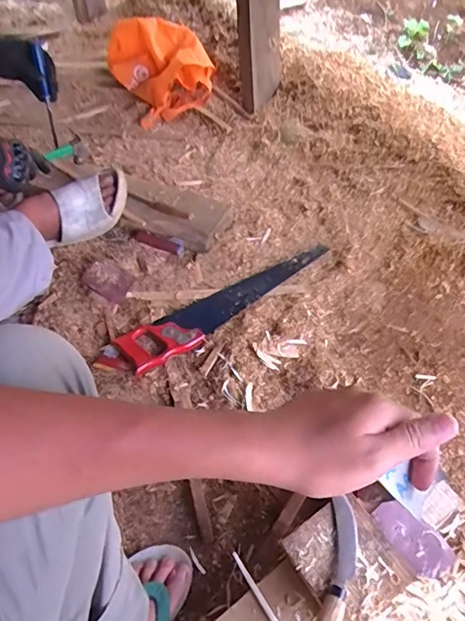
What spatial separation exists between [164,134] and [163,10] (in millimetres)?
488

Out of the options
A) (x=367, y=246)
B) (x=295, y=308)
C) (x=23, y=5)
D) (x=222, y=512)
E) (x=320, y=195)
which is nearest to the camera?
(x=222, y=512)

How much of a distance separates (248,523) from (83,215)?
663 mm

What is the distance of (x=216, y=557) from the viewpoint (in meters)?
0.654

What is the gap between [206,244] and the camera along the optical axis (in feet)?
3.116

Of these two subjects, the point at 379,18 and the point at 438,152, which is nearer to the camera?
the point at 438,152

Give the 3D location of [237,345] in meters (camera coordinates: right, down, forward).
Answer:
(0.009, 0.061, 0.801)

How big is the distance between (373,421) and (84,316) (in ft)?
2.299

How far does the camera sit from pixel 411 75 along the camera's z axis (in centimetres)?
226.2

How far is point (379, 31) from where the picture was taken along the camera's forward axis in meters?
2.323

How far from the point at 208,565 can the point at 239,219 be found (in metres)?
0.674

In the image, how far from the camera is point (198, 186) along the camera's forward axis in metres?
1.137

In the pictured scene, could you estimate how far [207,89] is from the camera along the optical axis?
1.274 meters

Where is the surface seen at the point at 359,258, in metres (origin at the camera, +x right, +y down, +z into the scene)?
(0.254, -0.103, 0.931)

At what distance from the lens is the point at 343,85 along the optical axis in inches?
46.84

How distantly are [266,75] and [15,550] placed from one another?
3.817ft

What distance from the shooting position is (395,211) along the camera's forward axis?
993 millimetres

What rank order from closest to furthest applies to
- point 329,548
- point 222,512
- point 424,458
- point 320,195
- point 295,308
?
point 424,458 < point 329,548 < point 222,512 < point 295,308 < point 320,195

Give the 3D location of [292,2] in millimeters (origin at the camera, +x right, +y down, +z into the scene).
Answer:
(301, -1557, 2354)

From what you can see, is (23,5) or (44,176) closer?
(44,176)

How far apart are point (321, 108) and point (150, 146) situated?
44.9 cm

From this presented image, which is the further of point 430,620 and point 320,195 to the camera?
point 320,195

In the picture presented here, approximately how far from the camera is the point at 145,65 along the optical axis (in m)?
1.272
